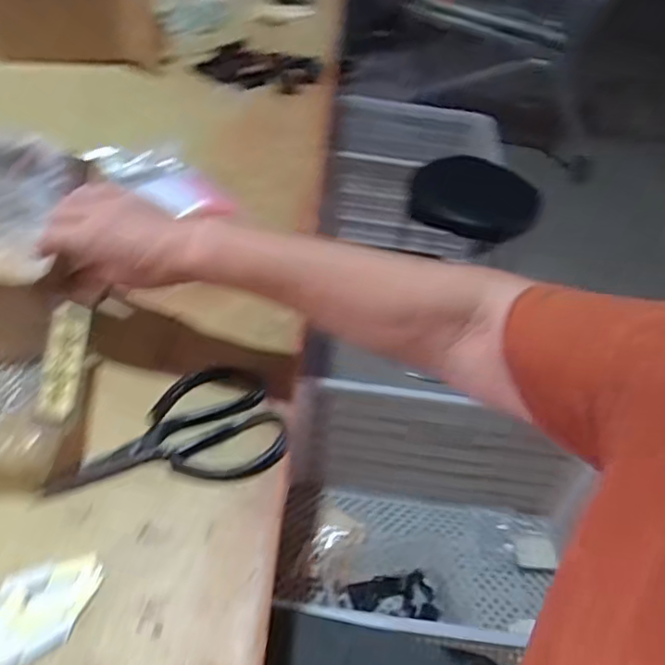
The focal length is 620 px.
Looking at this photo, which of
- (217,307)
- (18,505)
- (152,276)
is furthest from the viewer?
(217,307)

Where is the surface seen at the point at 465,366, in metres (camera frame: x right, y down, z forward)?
(0.092, 0.023, 0.426)

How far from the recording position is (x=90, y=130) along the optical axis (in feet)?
3.366

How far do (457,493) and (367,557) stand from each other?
251mm

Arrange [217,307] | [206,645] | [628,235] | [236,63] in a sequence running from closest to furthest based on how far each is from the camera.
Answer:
1. [206,645]
2. [217,307]
3. [236,63]
4. [628,235]

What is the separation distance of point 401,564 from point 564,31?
231.1cm

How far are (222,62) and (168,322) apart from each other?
0.661 metres

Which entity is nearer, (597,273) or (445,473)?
(445,473)

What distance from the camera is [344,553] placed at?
3.792 feet

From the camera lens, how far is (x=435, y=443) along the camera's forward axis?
120.6 centimetres

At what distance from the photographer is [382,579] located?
3.769ft

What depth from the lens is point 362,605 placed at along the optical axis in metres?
1.124

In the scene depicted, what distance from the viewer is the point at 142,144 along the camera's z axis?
1.022m

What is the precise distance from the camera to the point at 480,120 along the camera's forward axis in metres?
2.292

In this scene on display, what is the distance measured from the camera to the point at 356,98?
2029 millimetres

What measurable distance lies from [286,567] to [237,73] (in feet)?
2.921

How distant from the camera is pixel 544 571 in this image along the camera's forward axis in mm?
1200

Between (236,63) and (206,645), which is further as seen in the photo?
(236,63)

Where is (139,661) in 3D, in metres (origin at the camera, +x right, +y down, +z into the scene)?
(-0.115, 0.195, 0.365)

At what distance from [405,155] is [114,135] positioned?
1374 millimetres

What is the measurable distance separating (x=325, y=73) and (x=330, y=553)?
86.4cm

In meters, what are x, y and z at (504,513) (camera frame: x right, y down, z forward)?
(0.359, 0.378, 1.286)

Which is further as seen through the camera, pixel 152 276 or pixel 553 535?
pixel 553 535
